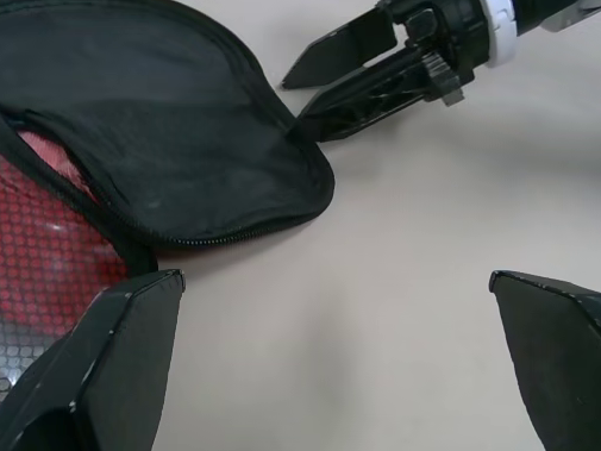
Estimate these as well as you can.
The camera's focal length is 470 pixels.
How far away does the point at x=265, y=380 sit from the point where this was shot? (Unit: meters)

0.165 meters

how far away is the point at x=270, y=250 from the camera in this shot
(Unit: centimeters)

20.5 centimeters

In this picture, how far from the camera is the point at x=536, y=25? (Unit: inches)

8.7 inches

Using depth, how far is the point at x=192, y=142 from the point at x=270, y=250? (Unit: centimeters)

6.8 centimeters

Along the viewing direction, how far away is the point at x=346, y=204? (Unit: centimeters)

23.0 centimeters

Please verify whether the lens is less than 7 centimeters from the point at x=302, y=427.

no

